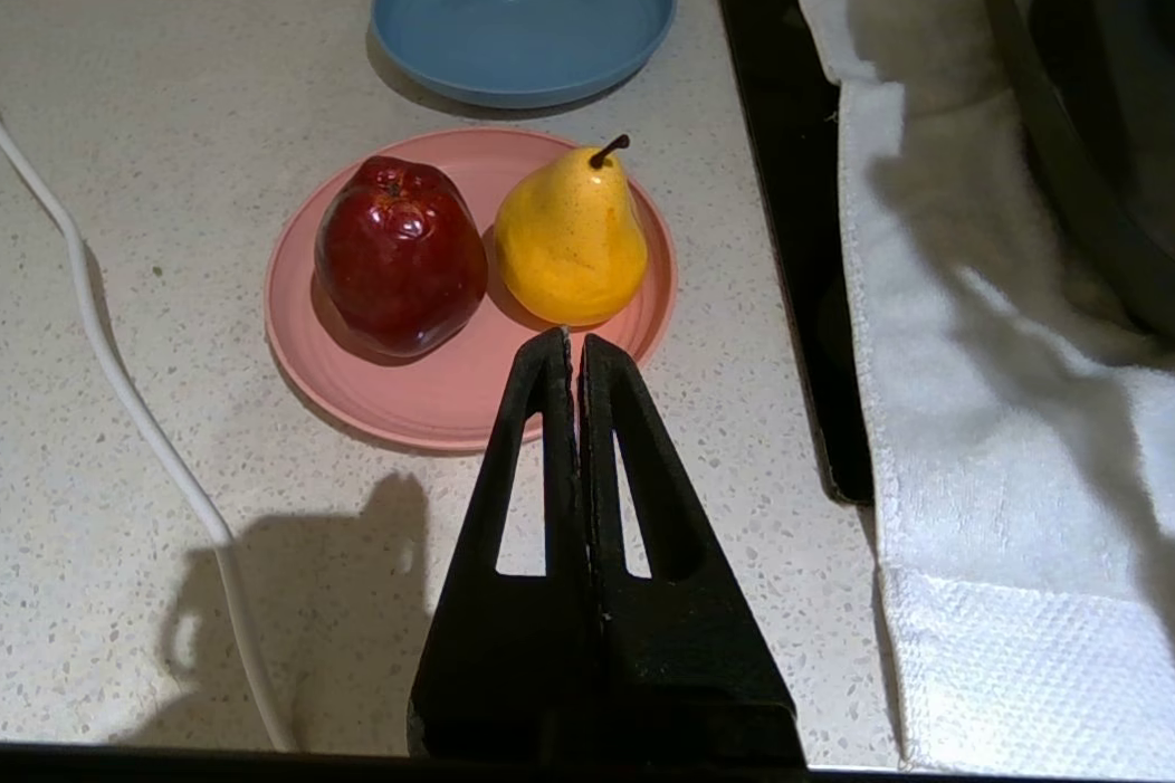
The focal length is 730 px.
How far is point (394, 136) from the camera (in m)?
0.433
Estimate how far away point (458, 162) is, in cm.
40.1
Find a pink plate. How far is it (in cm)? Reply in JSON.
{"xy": [420, 404], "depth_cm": 32.6}
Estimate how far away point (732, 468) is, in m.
0.312
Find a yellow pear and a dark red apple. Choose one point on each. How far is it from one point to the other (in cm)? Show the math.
Yellow pear: pixel (569, 228), depth ≈ 29.3 cm
Dark red apple: pixel (400, 261), depth ≈ 28.1 cm
Offset across the image ≈ 6.8 cm
Depth offset = 29.3 - 28.1 = 1.2 cm
Straight-line distance = sqrt(offset across the image^2 + depth offset^2) = sqrt(6.8^2 + 1.2^2) = 6.9 cm
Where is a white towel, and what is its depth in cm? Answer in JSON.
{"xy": [1035, 407], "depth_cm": 30.6}
